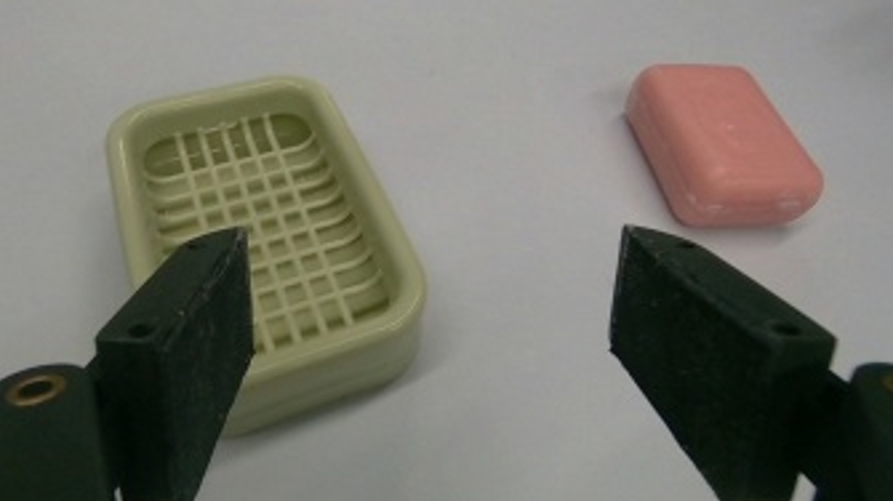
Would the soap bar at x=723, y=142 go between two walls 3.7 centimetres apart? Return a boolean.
False
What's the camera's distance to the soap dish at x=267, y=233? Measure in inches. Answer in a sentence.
The soap dish at x=267, y=233 sits 8.2 inches from the camera.
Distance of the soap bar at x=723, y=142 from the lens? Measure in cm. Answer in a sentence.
The soap bar at x=723, y=142 lies at roughly 23.0 centimetres from the camera.
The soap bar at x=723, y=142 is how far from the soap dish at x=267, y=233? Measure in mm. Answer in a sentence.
The distance of the soap dish at x=267, y=233 from the soap bar at x=723, y=142 is about 183 millimetres.
